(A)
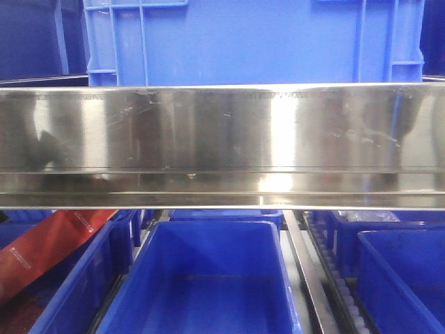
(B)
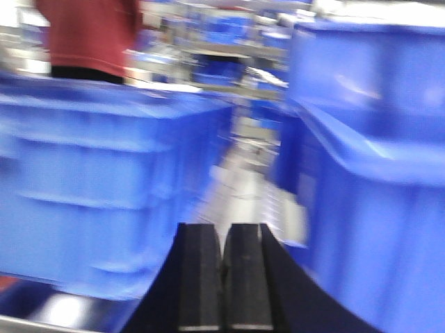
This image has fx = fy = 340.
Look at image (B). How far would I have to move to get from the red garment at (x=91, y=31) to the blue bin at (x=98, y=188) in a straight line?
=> 111.6 cm
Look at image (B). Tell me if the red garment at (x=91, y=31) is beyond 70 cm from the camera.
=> Yes
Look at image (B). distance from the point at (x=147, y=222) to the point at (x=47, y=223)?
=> 7.7 cm
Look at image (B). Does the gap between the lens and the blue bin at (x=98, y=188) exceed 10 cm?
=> Yes
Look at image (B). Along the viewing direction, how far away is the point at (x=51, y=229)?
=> 28.0 cm
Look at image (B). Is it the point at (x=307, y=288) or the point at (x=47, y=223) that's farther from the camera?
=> The point at (x=47, y=223)
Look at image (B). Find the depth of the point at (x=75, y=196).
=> 27.1 cm
